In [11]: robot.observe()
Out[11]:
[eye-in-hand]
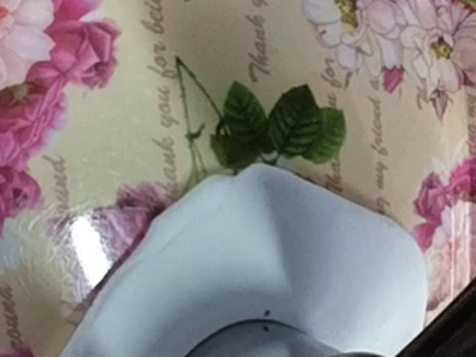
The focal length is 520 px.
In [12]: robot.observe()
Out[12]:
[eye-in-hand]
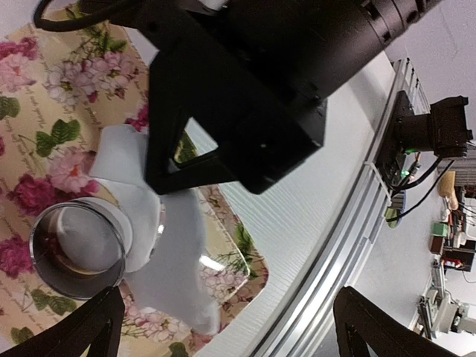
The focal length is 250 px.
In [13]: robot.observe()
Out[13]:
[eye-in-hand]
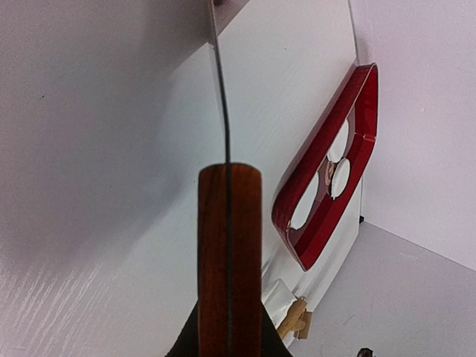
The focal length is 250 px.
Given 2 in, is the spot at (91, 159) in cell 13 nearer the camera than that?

No

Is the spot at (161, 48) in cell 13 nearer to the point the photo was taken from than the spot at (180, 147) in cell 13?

Yes

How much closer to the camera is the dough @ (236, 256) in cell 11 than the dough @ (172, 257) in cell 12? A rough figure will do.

3 in

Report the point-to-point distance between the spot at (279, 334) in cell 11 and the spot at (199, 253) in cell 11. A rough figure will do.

1 in

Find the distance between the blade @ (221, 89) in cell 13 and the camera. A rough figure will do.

5 in

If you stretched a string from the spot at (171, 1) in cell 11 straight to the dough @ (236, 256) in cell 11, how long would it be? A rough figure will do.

2 in

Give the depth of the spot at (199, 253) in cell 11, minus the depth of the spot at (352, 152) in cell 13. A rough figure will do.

-10 in

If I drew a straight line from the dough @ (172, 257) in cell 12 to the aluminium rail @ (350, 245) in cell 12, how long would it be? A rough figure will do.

9 in

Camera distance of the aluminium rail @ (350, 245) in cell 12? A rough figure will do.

12 in

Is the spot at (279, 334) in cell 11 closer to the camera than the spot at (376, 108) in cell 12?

Yes

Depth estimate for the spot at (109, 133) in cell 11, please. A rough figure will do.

3 in

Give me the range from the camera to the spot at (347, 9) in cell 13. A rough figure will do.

8 in

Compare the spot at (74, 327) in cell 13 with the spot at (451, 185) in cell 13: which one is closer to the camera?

The spot at (74, 327) in cell 13

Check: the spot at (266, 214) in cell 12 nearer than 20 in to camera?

Yes

